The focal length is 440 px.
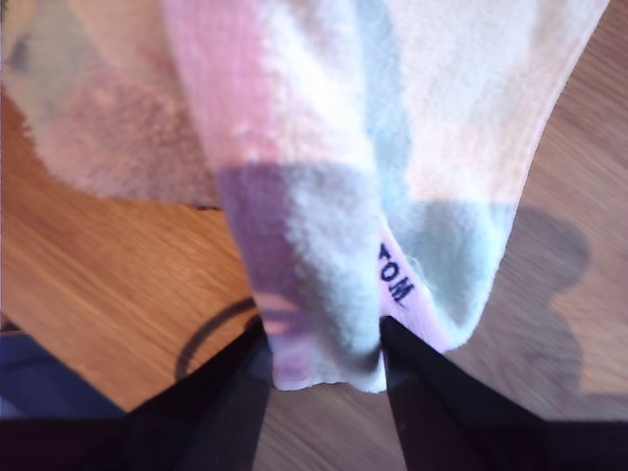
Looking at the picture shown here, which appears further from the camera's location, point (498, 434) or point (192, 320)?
point (192, 320)

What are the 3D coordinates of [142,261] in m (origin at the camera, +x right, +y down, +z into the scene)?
(-0.062, 0.008, 0.154)

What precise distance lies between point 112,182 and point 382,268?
0.096 meters

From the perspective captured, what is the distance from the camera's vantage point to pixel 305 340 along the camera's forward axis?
123mm

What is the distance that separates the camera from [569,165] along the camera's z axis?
161 mm

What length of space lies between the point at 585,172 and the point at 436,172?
0.057m

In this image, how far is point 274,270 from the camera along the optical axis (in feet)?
0.352

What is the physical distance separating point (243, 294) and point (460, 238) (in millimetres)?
76

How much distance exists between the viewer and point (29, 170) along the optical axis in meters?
0.155

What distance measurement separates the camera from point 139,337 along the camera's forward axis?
15.3cm

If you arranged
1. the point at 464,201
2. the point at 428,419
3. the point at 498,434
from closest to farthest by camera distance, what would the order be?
the point at 498,434
the point at 428,419
the point at 464,201

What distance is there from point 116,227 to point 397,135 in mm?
102

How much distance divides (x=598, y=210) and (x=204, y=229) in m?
0.141

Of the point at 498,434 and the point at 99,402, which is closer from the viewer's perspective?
the point at 498,434

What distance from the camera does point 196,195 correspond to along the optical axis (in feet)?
0.498

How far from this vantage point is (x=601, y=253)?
160 mm

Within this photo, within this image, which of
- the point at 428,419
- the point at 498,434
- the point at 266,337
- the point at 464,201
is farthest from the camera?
the point at 464,201

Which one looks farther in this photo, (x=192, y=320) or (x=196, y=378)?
(x=192, y=320)

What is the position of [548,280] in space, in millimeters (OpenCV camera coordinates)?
(81, 15, 159)

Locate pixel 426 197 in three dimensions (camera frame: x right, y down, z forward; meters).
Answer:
(0.036, -0.014, 0.151)

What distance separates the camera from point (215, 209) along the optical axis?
0.157 meters

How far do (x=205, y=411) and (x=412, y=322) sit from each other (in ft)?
0.253

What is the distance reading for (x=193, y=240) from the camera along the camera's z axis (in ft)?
0.510
